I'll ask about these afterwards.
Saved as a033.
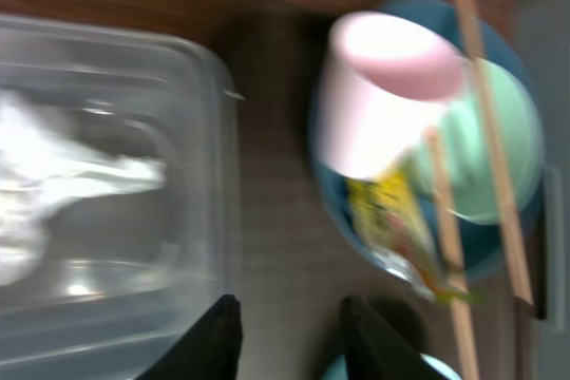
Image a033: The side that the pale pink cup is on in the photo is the right.
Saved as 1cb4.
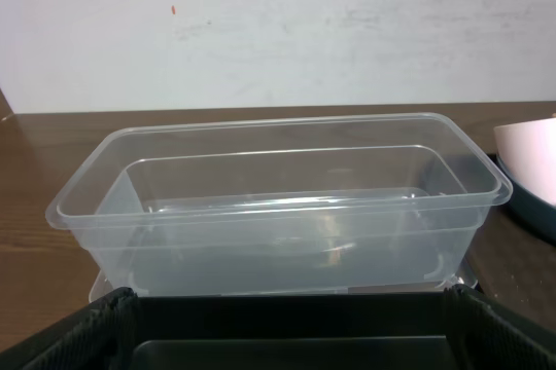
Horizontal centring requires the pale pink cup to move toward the left.
